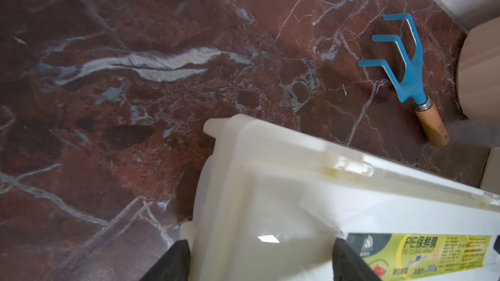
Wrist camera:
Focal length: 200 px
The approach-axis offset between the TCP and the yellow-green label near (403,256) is 2.0 cm.
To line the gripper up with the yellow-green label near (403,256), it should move 9.1 cm to the right and 3.4 cm down.
